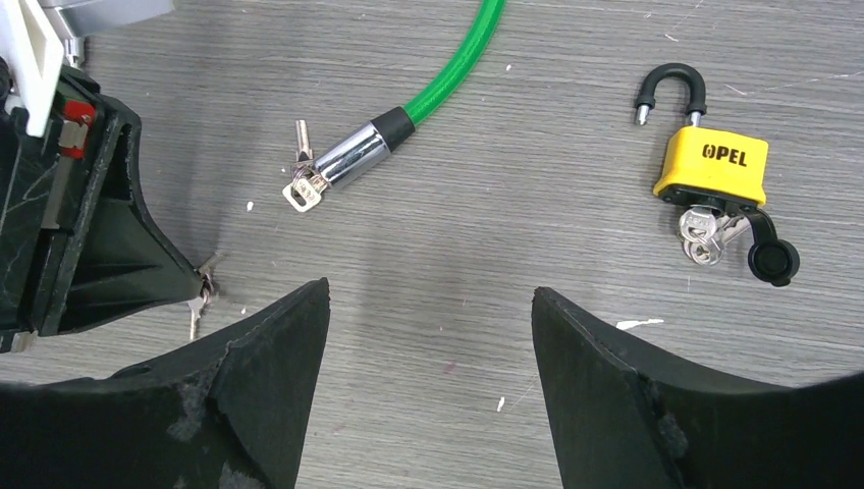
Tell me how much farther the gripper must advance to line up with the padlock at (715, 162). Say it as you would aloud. nine centimetres
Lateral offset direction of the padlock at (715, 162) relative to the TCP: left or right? right
